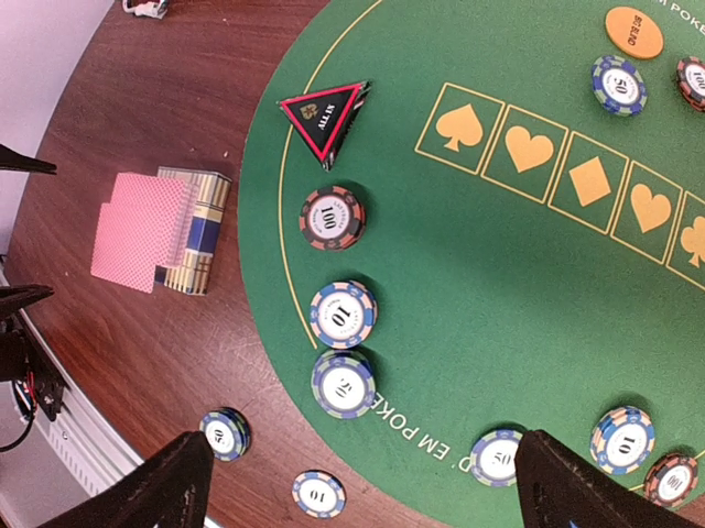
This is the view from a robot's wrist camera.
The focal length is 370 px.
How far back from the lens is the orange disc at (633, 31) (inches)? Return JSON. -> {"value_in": 7.4}
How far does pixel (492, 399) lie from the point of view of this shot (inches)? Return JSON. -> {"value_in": 8.1}
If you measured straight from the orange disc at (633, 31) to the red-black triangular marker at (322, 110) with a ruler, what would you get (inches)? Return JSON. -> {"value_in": 9.6}
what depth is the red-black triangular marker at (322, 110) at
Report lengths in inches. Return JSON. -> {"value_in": 9.4}
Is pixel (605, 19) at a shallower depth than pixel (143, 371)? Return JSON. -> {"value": true}
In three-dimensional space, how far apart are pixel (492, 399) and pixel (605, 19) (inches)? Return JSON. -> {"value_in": 11.3}
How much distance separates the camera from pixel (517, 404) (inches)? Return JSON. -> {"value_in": 7.9}
